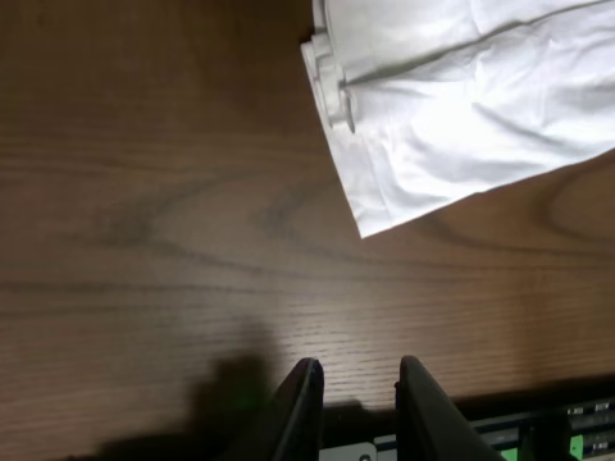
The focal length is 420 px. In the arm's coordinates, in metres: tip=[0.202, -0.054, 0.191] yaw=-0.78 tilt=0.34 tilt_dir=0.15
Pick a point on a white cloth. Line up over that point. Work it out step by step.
White cloth: at (473, 95)
Going straight down, the gripper lands at: (288, 227)
Gap right in the image ≈ 0.121 m
Gap up in the image ≈ 0.091 m
Image right, in the arm's axes = (cos(yaw), sin(yaw)) = (cos(-0.78), sin(-0.78)) = (0.711, -0.703)
Image up, in the arm's axes = (-sin(yaw), cos(yaw)) = (0.703, 0.711)
Move = gap right * image right + gap up * image up = 0.121 * (0.711, -0.703) + 0.091 * (0.703, 0.711) = (0.150, -0.020) m
Goal = tip + move = (0.202, -0.054) + (0.150, -0.020) = (0.352, -0.074) m
Length of the move = sqrt(0.150^2 + (-0.020)^2) = 0.151 m
Already lined up (within 0.02 m)? 0.151 >= 0.02, so no
